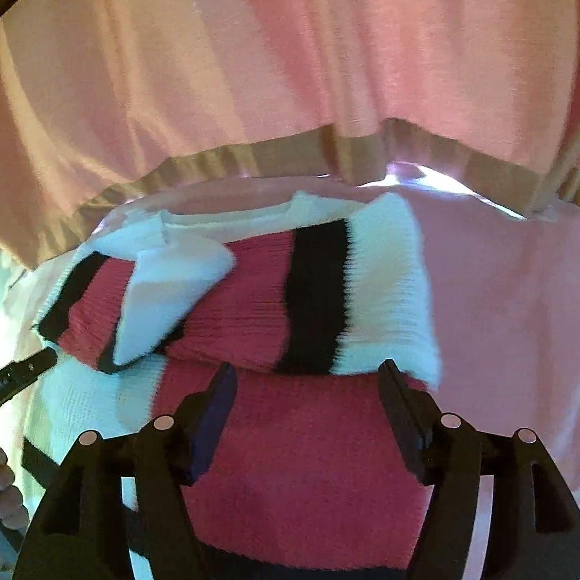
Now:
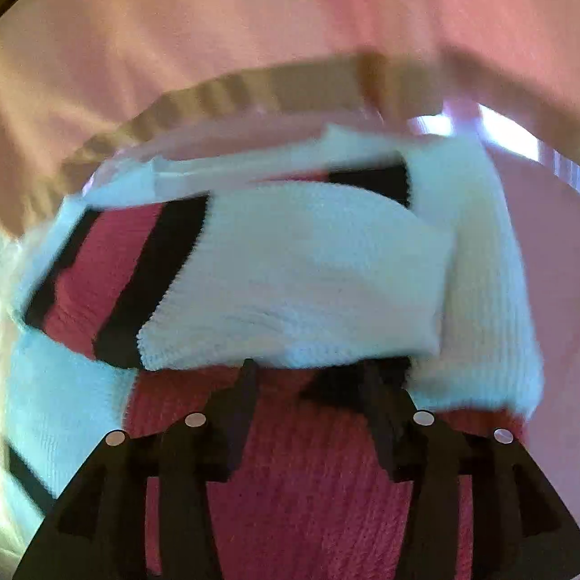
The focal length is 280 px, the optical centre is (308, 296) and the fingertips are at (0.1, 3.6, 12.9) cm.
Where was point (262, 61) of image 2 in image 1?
[248, 137]
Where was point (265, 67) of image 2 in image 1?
[250, 141]
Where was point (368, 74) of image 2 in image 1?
[329, 146]
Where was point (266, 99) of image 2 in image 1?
[249, 165]
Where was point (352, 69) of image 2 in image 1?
[316, 142]
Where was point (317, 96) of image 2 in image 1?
[288, 164]
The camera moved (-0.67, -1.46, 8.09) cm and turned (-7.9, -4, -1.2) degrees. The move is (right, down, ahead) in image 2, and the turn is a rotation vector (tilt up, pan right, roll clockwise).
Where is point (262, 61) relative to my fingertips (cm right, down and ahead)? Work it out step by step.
Match in image 1: (248, 137)
Lens distortion: too large to triangulate
Depth ≈ 18.8 cm
Right of the camera ≈ -4.2 cm
Down from the camera ≈ -21.8 cm
From the fingertips = (right, down, depth) - fingertips = (-4.2, -21.8, 18.8) - (0.1, 3.6, 12.9) = (-4.3, -25.4, 5.9) cm
Would the fingertips close on that exact spot? no
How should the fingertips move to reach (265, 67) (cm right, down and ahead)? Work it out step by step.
Match in image 1: (250, 141)
Lens distortion: too large to triangulate
Depth ≈ 19.6 cm
Right of the camera ≈ -4.0 cm
Down from the camera ≈ -21.6 cm
From the fingertips = (right, down, depth) - fingertips = (-4.0, -21.6, 19.6) - (0.1, 3.6, 12.9) = (-4.1, -25.2, 6.7) cm
Would the fingertips close on that exact spot? no
